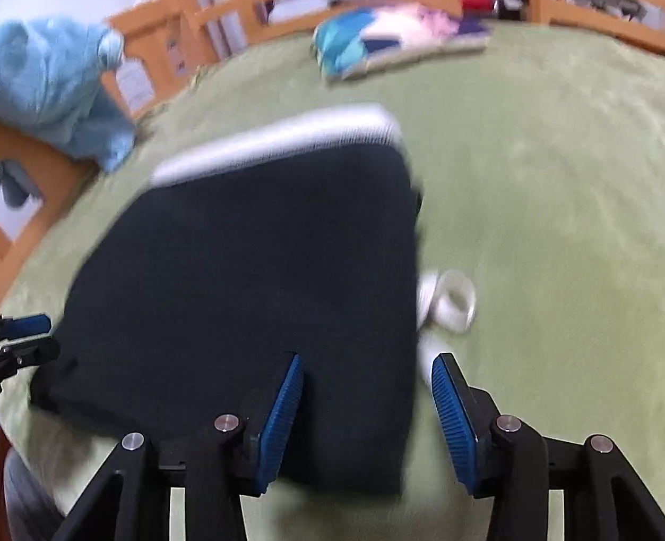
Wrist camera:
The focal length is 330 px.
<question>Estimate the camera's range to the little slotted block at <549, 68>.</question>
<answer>I don't see any little slotted block in this image.</answer>
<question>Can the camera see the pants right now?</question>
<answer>yes</answer>
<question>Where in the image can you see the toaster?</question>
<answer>No toaster in view, so I can't say.</answer>
